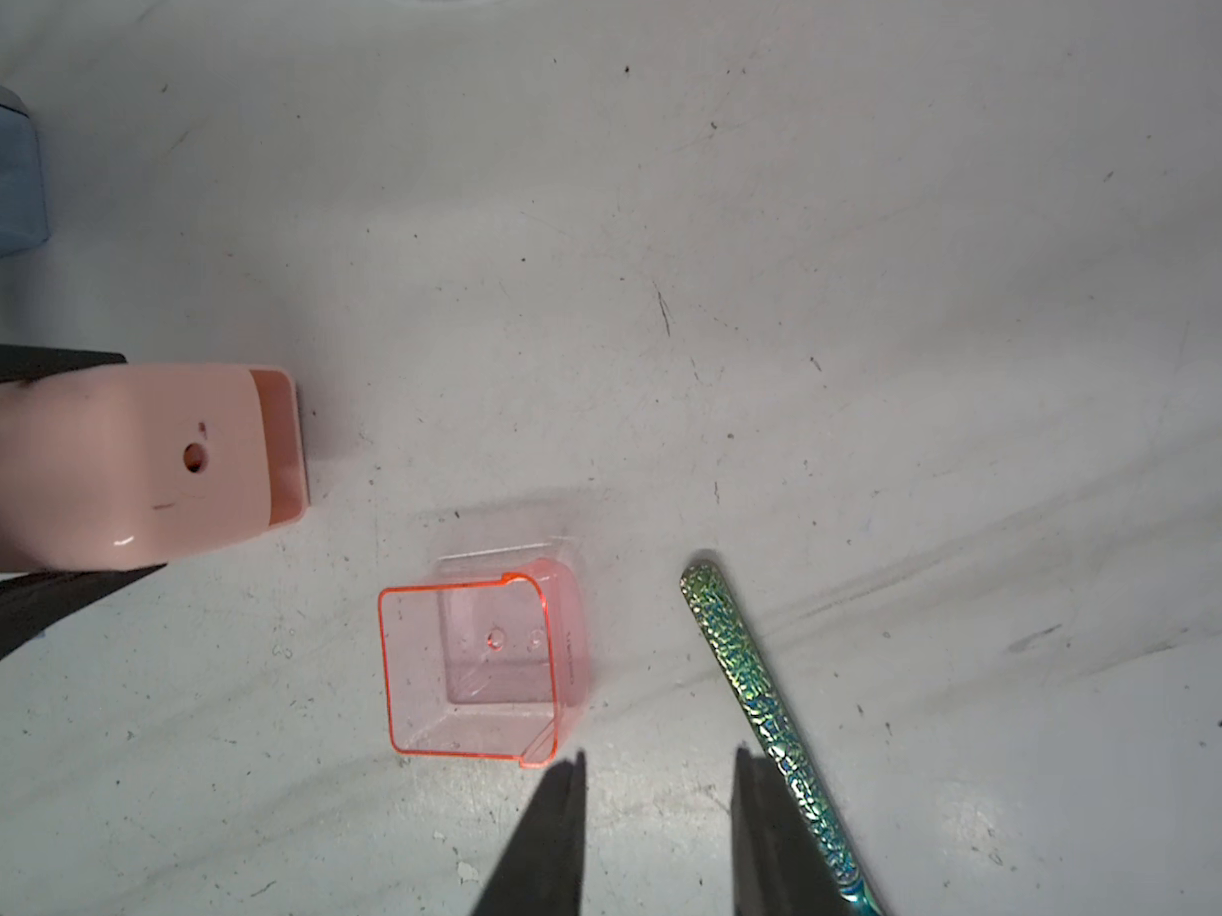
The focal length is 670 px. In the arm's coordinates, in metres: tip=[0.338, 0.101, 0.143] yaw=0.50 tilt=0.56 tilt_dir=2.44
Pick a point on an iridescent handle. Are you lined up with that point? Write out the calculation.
Iridescent handle: at (702, 583)
Where the gripper would land: (749, 602)
Error right in the picture ≈ -0.015 m
Error up in the picture ≈ 0.006 m
Picture right, in the arm's axes = (cos(yaw), sin(yaw)) = (cos(0.50), sin(0.50)) = (0.878, 0.479)
Picture up, in the arm's axes = (-sin(yaw), cos(yaw)) = (-0.479, 0.878)
Move = error right · picture right + error up · picture up = -0.015 · (0.878, 0.479) + 0.006 · (-0.479, 0.878) = (-0.016, -0.002) m
New position = tip + move = (0.338, 0.101) + (-0.016, -0.002) = (0.322, 0.099) m
Distance to move = √((-0.016)² + (-0.002)²) = 0.016 m
Lined up (within 0.02 m)? 0.016 < 0.02, so yes
